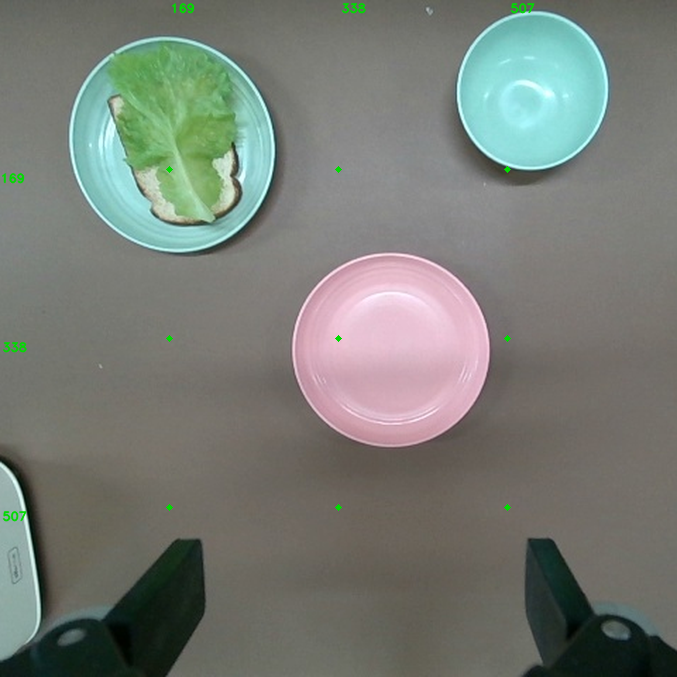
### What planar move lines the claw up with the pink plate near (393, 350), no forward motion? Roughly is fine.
right by 1 mm, then up by 20 mm

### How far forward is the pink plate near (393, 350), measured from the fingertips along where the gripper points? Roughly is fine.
412 mm

